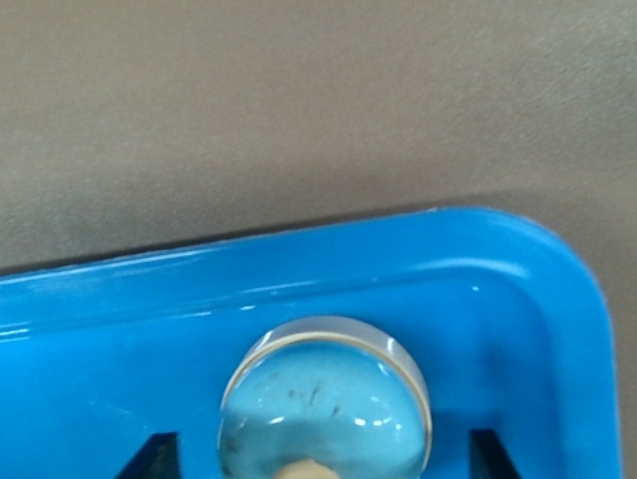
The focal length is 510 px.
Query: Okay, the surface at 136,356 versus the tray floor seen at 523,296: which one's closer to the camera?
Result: tray floor seen at 523,296
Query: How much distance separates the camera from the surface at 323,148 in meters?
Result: 0.149
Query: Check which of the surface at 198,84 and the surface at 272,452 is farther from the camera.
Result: surface at 198,84
